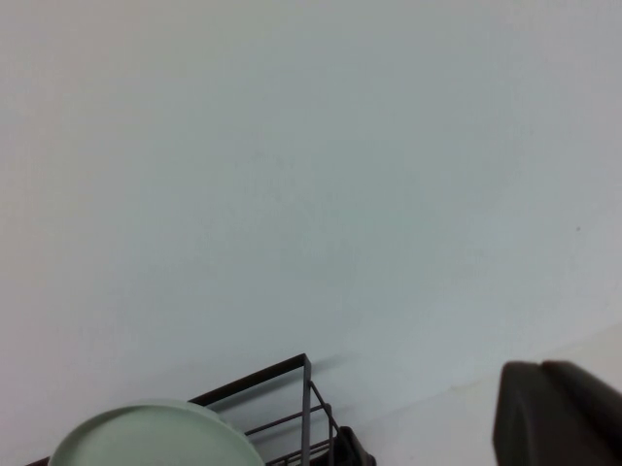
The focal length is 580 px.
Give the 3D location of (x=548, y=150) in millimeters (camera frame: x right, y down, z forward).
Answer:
(209, -76, 502)

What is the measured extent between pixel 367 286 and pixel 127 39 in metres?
0.294

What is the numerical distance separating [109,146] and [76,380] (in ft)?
0.781

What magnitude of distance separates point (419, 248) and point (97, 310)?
30.6 centimetres

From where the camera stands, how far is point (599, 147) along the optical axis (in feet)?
1.640

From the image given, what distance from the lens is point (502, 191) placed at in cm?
51.1

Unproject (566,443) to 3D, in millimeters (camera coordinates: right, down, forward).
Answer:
(37, 29, 83)

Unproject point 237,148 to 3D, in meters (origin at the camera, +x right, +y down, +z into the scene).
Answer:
(-0.057, -0.081, 0.514)

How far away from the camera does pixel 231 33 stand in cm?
48.3

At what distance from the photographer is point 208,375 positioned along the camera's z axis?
1.863ft

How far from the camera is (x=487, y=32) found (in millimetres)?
483

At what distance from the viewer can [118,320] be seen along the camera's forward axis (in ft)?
1.825

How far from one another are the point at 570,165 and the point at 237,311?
1.046ft

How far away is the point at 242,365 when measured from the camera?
559 mm

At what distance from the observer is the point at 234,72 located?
0.495 meters

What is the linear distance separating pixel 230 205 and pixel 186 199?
4.0 cm

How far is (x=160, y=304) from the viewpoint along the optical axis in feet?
1.788

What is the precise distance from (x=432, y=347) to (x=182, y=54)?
34.1 cm
